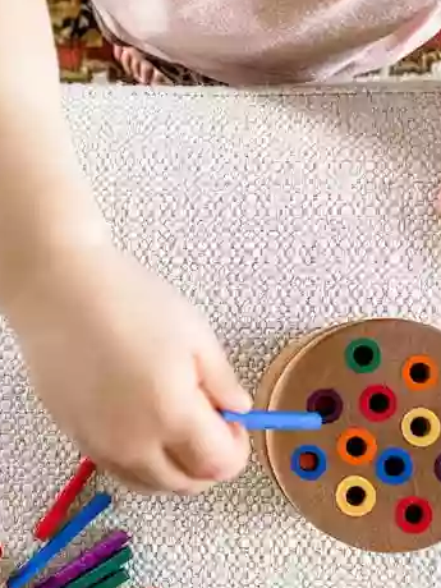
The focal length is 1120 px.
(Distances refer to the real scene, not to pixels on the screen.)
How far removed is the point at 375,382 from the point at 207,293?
0.08 m

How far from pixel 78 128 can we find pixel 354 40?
187mm

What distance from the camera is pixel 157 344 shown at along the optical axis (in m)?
0.34

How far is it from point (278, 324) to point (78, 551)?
0.41ft

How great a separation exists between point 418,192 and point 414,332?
0.07 meters

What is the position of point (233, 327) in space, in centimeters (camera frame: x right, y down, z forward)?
(1, 1, 47)

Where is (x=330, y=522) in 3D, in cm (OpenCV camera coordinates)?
(4, 9, 44)

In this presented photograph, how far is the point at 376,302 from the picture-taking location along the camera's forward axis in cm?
47

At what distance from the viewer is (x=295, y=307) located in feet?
1.55

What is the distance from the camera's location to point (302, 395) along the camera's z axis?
0.44 metres

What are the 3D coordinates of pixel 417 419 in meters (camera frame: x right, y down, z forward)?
(0.08, 0.05, 0.44)

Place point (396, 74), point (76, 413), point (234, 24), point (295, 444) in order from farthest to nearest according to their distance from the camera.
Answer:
point (396, 74), point (234, 24), point (295, 444), point (76, 413)

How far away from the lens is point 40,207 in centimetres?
35

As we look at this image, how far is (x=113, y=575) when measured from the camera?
1.47 feet

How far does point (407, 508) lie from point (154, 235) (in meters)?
0.15

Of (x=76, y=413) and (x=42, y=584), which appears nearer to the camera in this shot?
(x=76, y=413)

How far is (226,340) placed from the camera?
466 mm

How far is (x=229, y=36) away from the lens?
57cm

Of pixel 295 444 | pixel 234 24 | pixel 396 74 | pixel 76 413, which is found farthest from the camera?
pixel 396 74

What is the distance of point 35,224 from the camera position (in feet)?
1.14

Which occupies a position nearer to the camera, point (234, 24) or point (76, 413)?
point (76, 413)

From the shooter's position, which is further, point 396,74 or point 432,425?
point 396,74

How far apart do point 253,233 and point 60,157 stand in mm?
137
